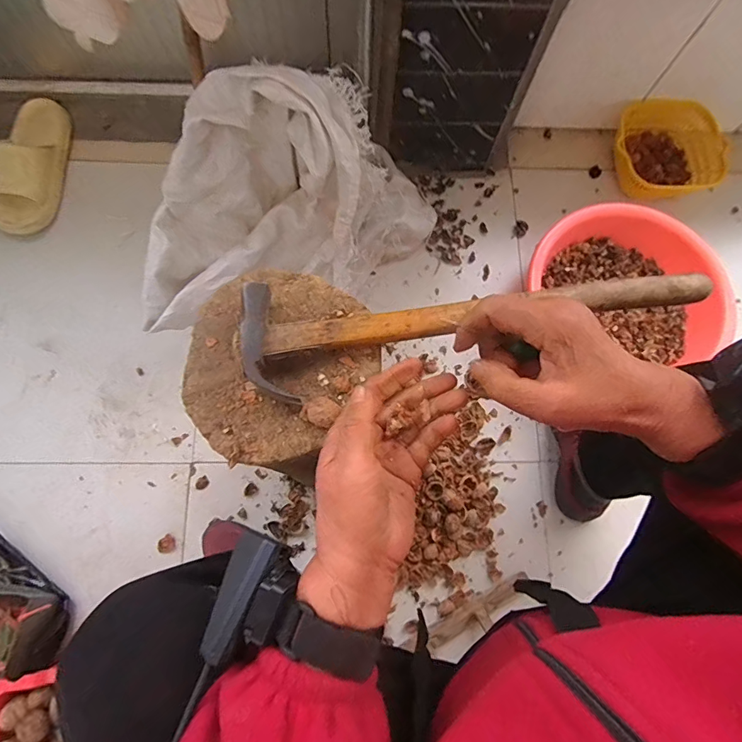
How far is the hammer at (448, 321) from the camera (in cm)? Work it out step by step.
Edge pixels: (242, 300), (711, 294)
Actual span across the view ~ 36.6 cm
Span in pixels = sqrt((711 - 242)**2 + (300 - 294)**2) = 469 px
Focal length ~ 430 px
Distance from the camera = focal length * actual span / span in pixels = 430 * 36.6 / 469 = 33.6 cm
